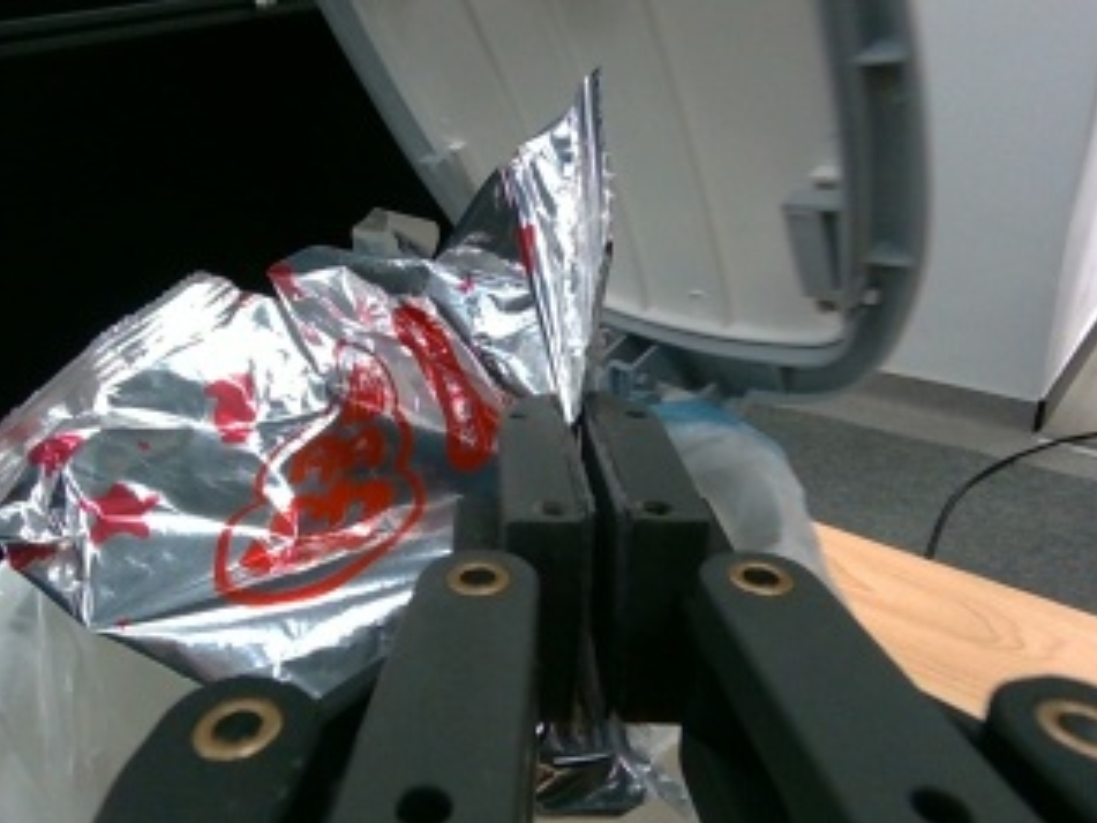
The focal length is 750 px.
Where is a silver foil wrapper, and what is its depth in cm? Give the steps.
Location: (216, 489)
Edge pixels: (91, 628), (607, 173)
Span in the image = sqrt((607 - 91)^2 + (628 - 173)^2) = 688 px
Actual span ≈ 11.0 cm
Depth = focal length * actual span / span in the image = 750 * 11.0 / 688 = 12.0 cm
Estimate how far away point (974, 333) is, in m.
1.57
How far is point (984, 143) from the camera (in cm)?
140.0
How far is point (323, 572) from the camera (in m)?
0.11
